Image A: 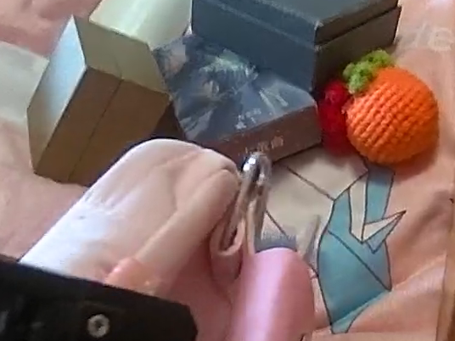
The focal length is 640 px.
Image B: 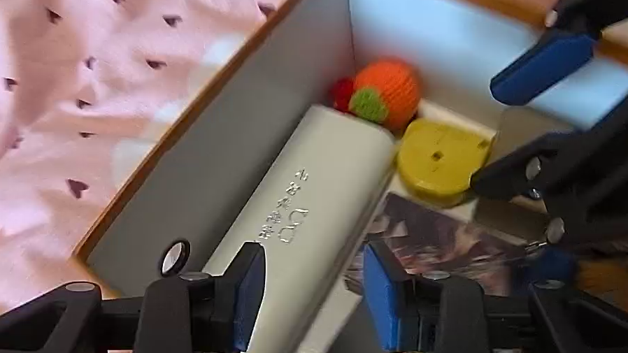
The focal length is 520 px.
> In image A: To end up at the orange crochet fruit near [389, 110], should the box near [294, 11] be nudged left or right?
right
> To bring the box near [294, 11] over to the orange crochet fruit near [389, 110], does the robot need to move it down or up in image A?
down
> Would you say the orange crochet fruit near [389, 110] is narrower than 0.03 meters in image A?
Nope.
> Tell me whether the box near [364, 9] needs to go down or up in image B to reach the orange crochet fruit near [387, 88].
down
